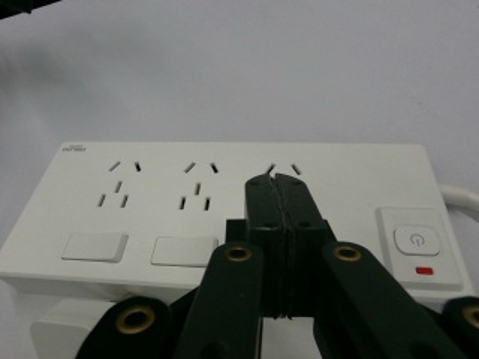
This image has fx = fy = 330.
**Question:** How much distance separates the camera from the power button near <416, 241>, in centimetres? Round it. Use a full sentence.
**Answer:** Looking through the camera, the power button near <416, 241> is about 14 centimetres away.

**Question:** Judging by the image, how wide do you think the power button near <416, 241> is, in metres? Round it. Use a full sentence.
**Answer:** A gripper closing on the power button near <416, 241> needs an opening of about 0.02 metres.

